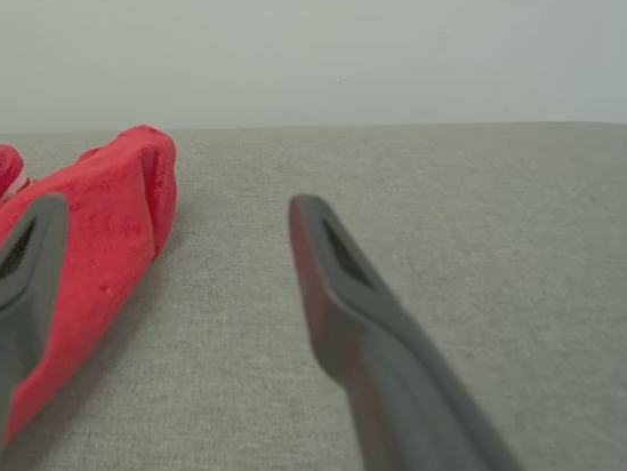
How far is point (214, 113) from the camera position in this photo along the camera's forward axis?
0.632 meters

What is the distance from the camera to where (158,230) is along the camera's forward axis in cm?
28.3

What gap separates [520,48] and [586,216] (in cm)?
32.4

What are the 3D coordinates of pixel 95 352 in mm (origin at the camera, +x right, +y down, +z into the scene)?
(-97, 54, 244)

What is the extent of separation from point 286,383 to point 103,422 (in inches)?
3.05

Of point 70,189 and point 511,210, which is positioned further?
point 511,210

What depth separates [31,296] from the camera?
79 millimetres

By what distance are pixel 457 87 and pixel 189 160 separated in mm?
363

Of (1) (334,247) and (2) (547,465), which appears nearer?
(1) (334,247)

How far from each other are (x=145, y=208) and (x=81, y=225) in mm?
37

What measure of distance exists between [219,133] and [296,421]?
285 mm

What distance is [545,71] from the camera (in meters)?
0.649

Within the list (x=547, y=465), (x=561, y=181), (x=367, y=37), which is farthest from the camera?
(x=367, y=37)

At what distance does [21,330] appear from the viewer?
7.8 cm

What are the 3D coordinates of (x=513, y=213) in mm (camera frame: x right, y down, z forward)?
(114, -14, 368)

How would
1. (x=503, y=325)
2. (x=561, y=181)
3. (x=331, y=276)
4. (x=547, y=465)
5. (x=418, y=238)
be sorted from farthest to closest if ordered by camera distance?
(x=561, y=181)
(x=418, y=238)
(x=503, y=325)
(x=547, y=465)
(x=331, y=276)

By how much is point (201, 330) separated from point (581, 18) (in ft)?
1.798

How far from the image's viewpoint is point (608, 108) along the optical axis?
2.230 feet

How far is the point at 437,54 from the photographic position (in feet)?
2.052

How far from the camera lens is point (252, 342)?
0.857 feet

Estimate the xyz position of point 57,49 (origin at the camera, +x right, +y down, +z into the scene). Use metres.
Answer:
(-0.282, -0.208, 0.568)

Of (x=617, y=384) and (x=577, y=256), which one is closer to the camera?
(x=617, y=384)

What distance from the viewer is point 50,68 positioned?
57.9 cm
